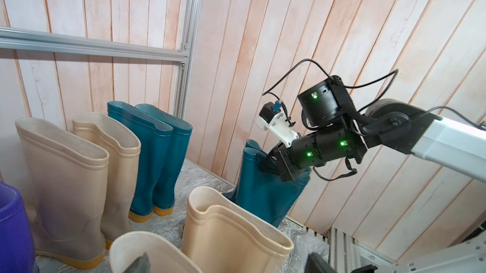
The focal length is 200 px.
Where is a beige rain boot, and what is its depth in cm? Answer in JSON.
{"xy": [66, 162], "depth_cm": 30.4}
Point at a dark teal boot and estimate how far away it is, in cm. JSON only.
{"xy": [153, 132], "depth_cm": 42.3}
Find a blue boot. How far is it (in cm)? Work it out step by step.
Pixel: (266, 195)
Endpoints: (240, 171), (296, 199)
Apparent size = √((296 − 240)² + (199 − 171)²) = 63 px
Physical size ≈ 14.4 cm
Distance from the camera = focal length × physical size / apparent size = 200 × 14.4 / 63 = 45.7 cm
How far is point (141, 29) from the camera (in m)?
0.58
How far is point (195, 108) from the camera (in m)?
0.83
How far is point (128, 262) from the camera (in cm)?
20.6
